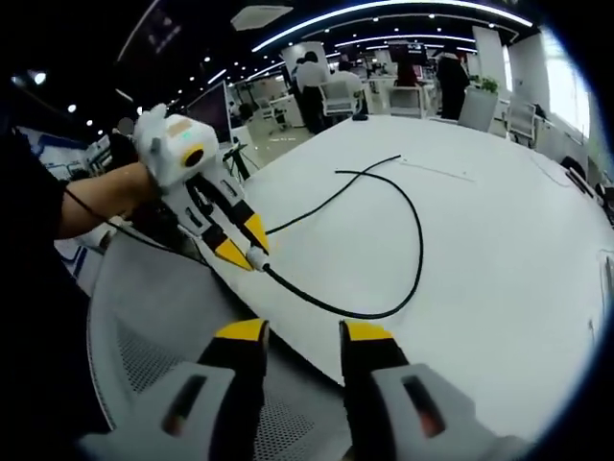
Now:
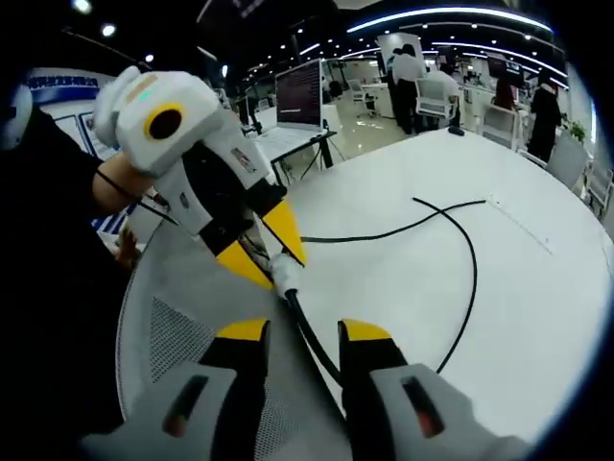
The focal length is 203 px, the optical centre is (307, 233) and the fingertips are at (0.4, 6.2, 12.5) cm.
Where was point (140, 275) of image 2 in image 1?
[100, 295]
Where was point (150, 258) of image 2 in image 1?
[107, 276]
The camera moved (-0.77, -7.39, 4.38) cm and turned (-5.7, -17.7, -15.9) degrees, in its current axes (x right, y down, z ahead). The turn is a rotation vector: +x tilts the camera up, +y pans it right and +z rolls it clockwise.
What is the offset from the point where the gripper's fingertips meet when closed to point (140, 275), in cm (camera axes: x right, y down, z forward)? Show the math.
In image 1: (100, 295)
Lens distortion: too large to triangulate
Depth by eye: about 17.4 cm
Right of the camera: about -19.6 cm
Down from the camera: about 4.9 cm
From the fingertips = (right, down, depth) - fingertips = (-19.6, 4.9, 17.4) - (0.4, 6.2, 12.5) = (-20.0, -1.3, 4.9) cm
Would closing now pinch that exact spot? no
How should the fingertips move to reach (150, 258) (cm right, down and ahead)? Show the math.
In image 1: (107, 276)
Lens distortion: too large to triangulate
Depth by eye: about 20.1 cm
Right of the camera: about -20.2 cm
Down from the camera: about 3.3 cm
From the fingertips = (right, down, depth) - fingertips = (-20.2, 3.3, 20.1) - (0.4, 6.2, 12.5) = (-20.6, -2.9, 7.6) cm
Would closing now pinch that exact spot? no
